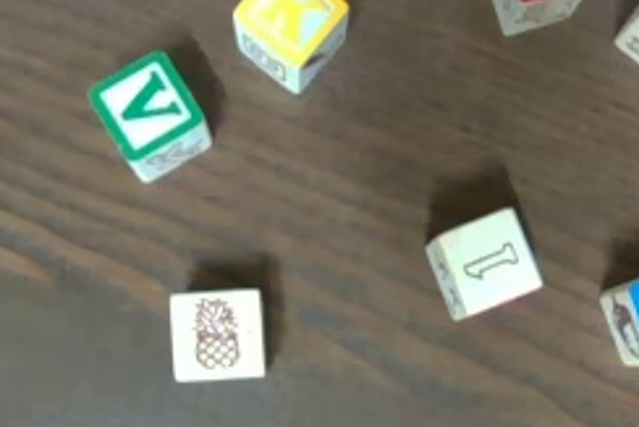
[request] To pick up the plain-topped cube located at (x=483, y=265), how wide is it across?
1) 3.3 in
2) 2.1 in
3) 0.8 in
4) 1.3 in
[reply] 4
[request] Estimate the camera's range to the yellow-topped cube located at (x=292, y=14).
1) 22.3 in
2) 81.2 in
3) 11.7 in
4) 42.5 in
[reply] 3
[request] What's the range from the camera to the plain-topped cube located at (x=483, y=265)?
1) 32.6 in
2) 19.5 in
3) 11.7 in
4) 7.0 in
[reply] 3
[request] How far is the plain-topped cube located at (x=483, y=265) located from the yellow-topped cube located at (x=292, y=14)?
1) 0.9 in
2) 4.3 in
3) 2.0 in
[reply] 2
